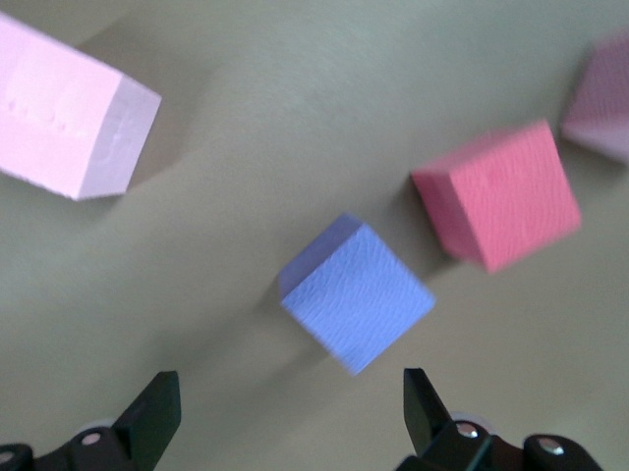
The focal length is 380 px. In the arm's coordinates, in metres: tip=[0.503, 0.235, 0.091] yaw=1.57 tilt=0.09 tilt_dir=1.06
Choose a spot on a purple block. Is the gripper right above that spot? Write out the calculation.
Purple block: pixel (356, 292)
Spot straight below the gripper: (288, 302)
Error right in the picture ≈ 0.036 m
Error up in the picture ≈ 0.024 m
Picture right, in the arm's axes = (cos(yaw), sin(yaw)) = (cos(1.57), sin(1.57)) = (0.001, 1.000)
Picture up, in the arm's axes = (-sin(yaw), cos(yaw)) = (-1.000, 0.001)
Move = error right × picture right + error up × picture up = 0.036 × (0.001, 1.000) + 0.024 × (-1.000, 0.001) = (-0.024, 0.036) m
New position = tip + move = (0.503, 0.235) + (-0.024, 0.036) = (0.479, 0.271) m
Distance to move = √((-0.024)² + 0.036²) = 0.043 m
Lined up (within 0.02 m)? 0.043 ≥ 0.02, so no
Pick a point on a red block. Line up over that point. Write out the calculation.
Red block: pixel (501, 191)
Spot straight below the gripper: (288, 302)
Error right in the picture ≈ 0.115 m
Error up in the picture ≈ 0.076 m
Picture right, in the arm's axes = (cos(yaw), sin(yaw)) = (cos(1.57), sin(1.57)) = (0.001, 1.000)
Picture up, in the arm's axes = (-sin(yaw), cos(yaw)) = (-1.000, 0.001)
Move = error right × picture right + error up × picture up = 0.115 × (0.001, 1.000) + 0.076 × (-1.000, 0.001) = (-0.076, 0.115) m
New position = tip + move = (0.503, 0.235) + (-0.076, 0.115) = (0.427, 0.350) m
Distance to move = √((-0.076)² + 0.115²) = 0.138 m
Lined up before moving (within 0.02 m)? 0.138 ≥ 0.02, so no
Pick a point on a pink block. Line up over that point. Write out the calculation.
Pink block: pixel (69, 112)
Spot straight below the gripper: (288, 302)
Error right in the picture ≈ -0.098 m
Error up in the picture ≈ 0.116 m
Picture right, in the arm's axes = (cos(yaw), sin(yaw)) = (cos(1.57), sin(1.57)) = (0.001, 1.000)
Picture up, in the arm's axes = (-sin(yaw), cos(yaw)) = (-1.000, 0.001)
Move = error right × picture right + error up × picture up = -0.098 × (0.001, 1.000) + 0.116 × (-1.000, 0.001) = (-0.116, -0.098) m
New position = tip + move = (0.503, 0.235) + (-0.116, -0.098) = (0.387, 0.137) m
Distance to move = √((-0.116)² + (-0.098)²) = 0.152 m
Lined up before moving (within 0.02 m)? 0.152 ≥ 0.02, so no
